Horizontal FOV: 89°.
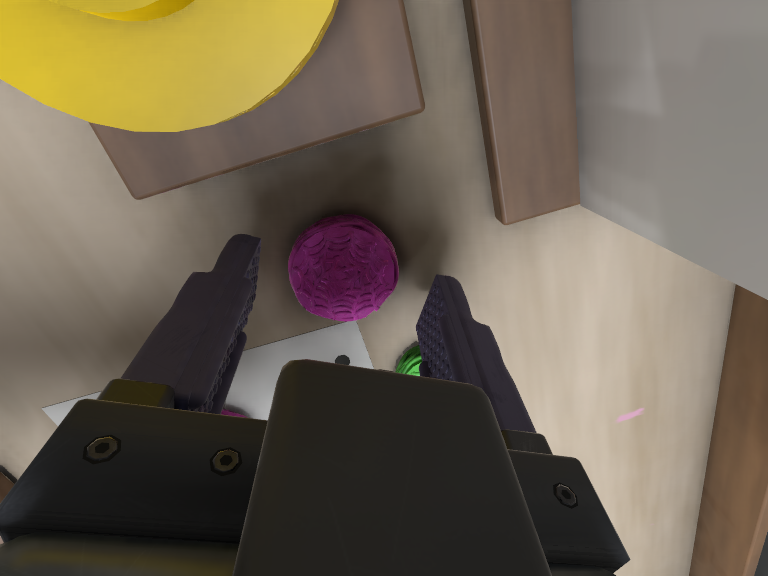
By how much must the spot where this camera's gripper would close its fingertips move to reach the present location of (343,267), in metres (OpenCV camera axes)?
(-0.002, -0.008, 0.009)

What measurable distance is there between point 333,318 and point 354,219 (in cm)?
4.5

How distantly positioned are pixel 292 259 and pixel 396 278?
45mm

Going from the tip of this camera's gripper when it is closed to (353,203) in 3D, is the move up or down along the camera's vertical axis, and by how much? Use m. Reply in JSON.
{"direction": "up", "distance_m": 0.035}

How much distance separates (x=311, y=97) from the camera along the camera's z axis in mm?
119

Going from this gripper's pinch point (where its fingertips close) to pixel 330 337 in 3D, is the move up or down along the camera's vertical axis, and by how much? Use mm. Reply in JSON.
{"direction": "down", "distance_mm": 26}

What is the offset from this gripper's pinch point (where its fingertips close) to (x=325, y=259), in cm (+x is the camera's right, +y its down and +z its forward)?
(-0.9, -1.1, 0.7)

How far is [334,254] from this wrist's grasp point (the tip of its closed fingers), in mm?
15

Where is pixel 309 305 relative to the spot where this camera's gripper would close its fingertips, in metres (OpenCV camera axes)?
(-0.017, 0.009, 0.017)

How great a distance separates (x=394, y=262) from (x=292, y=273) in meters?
0.044

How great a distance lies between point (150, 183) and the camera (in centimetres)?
12.7

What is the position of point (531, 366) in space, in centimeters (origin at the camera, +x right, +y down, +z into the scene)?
(8.2, 4.3, 21.8)

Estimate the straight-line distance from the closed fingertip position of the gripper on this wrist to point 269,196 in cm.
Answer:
5.0

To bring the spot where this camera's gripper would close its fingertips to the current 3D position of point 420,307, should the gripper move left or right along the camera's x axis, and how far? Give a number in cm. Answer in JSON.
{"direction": "right", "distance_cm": 3.4}

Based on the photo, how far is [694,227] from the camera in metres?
0.107

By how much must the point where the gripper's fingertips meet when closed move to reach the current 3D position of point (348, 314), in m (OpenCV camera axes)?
(0.000, 0.013, 0.019)

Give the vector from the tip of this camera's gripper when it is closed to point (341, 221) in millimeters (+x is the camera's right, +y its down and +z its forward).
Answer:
(-2, -26, 2)

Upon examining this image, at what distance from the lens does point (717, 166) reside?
0.095m

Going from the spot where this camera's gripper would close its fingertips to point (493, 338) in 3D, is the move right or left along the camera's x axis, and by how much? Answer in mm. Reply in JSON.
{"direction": "right", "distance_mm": 51}

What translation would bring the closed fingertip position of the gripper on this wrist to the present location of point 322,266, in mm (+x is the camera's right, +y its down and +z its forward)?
(-10, -8, 8)
